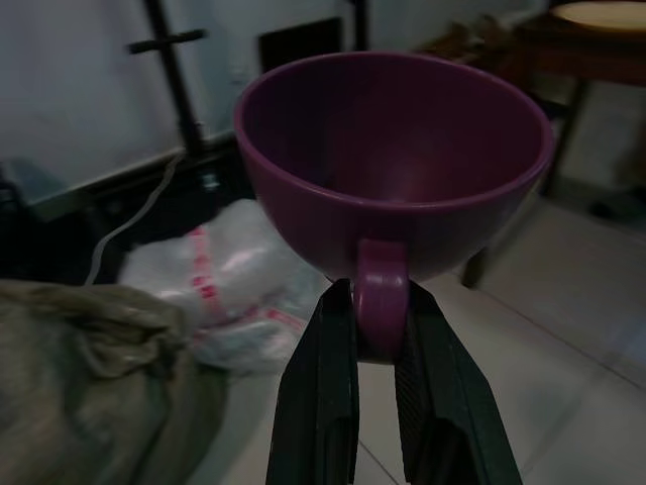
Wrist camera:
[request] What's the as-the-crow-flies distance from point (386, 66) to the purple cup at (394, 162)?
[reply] Around 3.8cm.
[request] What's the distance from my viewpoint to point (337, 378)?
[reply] 7.1cm.
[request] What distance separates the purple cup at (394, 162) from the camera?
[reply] The camera is 17.2cm from the purple cup at (394, 162).
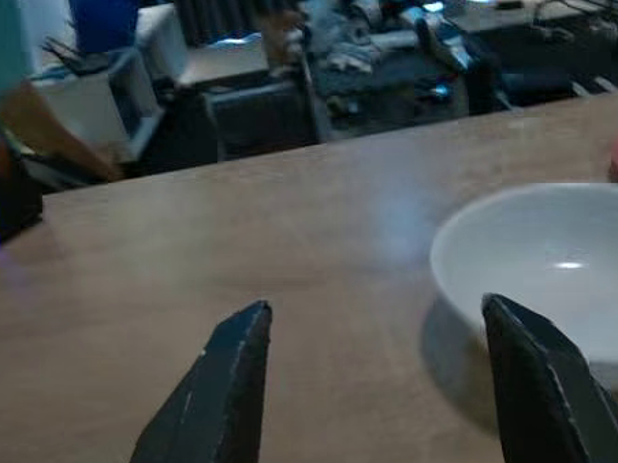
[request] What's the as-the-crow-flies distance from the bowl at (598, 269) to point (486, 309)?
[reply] Around 25.4cm.
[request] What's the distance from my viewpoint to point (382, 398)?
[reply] 28.7cm.
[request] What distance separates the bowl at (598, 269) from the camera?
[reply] The camera is 32.2cm from the bowl at (598, 269).
